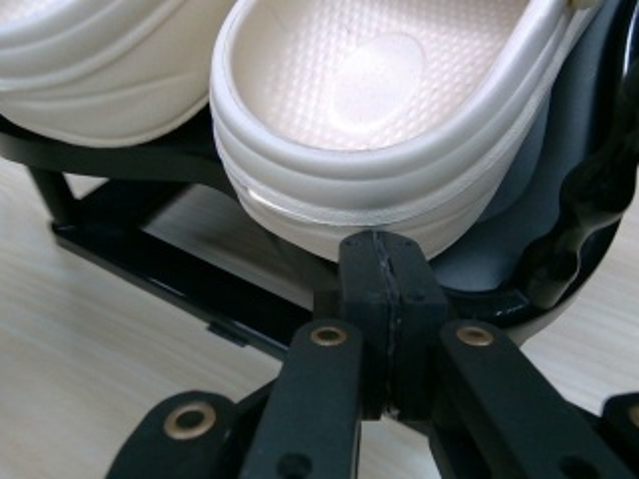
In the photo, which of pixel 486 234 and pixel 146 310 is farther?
pixel 146 310

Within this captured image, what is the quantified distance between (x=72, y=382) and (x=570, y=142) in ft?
0.812

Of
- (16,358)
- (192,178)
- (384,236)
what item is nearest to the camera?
(384,236)

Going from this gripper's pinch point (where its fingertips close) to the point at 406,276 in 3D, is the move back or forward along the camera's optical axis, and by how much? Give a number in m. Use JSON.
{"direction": "back", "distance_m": 0.026}

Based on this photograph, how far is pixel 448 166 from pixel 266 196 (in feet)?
0.175

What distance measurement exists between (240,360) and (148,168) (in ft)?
0.360

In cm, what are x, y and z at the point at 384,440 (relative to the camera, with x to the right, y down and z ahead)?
(3.1, 9.6, 20.4)

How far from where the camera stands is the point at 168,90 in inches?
5.97

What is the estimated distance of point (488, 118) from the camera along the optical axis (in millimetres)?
111

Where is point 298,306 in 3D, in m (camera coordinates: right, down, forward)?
(-0.011, 0.037, 0.238)

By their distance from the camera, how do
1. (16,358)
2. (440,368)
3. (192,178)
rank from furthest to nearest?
(16,358) > (192,178) > (440,368)

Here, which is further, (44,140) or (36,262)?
(36,262)

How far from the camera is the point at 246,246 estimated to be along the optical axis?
0.282 metres

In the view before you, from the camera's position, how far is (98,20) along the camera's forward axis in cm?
12.1

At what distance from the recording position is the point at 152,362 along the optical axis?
22.6cm

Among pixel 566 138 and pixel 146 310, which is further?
pixel 146 310

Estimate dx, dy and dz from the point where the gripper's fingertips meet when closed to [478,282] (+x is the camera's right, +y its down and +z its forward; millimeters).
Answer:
(38, 5, 25)

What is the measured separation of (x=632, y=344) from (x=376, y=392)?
0.245 metres

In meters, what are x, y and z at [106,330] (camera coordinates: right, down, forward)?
(-0.115, 0.049, 0.237)

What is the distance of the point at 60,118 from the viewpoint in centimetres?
14.5

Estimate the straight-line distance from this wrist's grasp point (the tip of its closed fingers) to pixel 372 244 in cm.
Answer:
1.5

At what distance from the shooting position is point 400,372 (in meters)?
0.080

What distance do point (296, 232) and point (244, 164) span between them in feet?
0.084

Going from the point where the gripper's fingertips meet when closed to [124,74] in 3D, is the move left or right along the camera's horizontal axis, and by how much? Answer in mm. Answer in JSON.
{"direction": "left", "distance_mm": 75}

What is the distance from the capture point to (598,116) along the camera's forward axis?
0.525 feet

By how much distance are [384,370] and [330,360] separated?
0.020 meters

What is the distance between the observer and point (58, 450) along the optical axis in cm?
19.5
